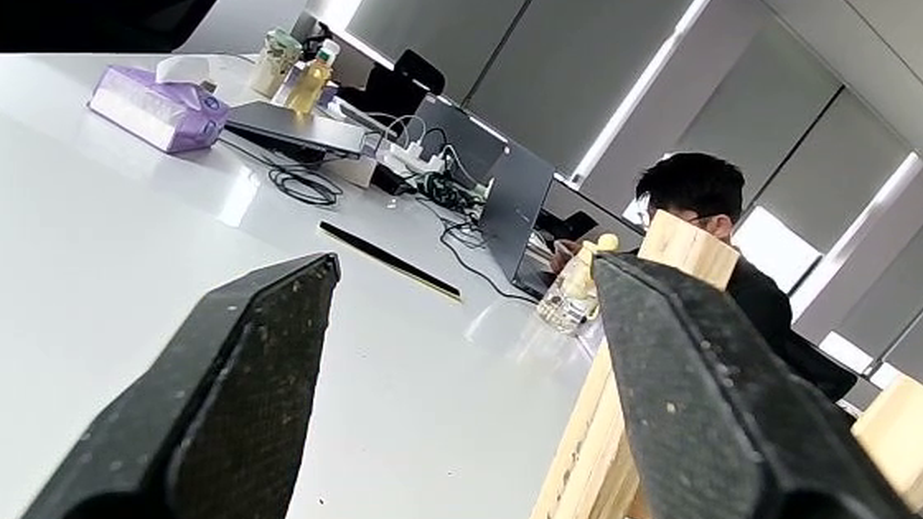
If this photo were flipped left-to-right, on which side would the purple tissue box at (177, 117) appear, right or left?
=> right
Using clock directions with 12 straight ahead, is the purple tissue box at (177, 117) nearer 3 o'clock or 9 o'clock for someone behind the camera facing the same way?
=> 9 o'clock
